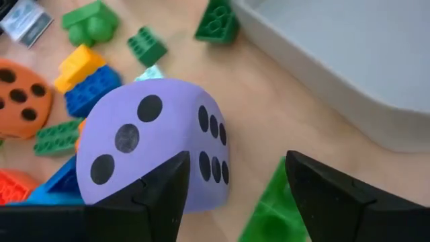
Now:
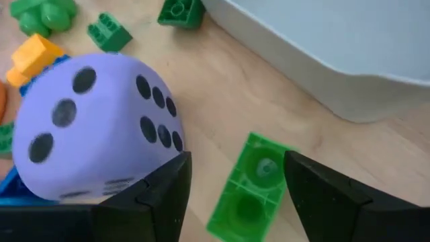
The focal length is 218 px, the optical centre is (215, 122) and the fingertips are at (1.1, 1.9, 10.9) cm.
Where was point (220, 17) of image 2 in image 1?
[256, 38]
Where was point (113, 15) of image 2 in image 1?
[151, 29]
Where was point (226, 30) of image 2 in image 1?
[261, 49]
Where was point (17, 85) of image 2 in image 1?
[62, 90]
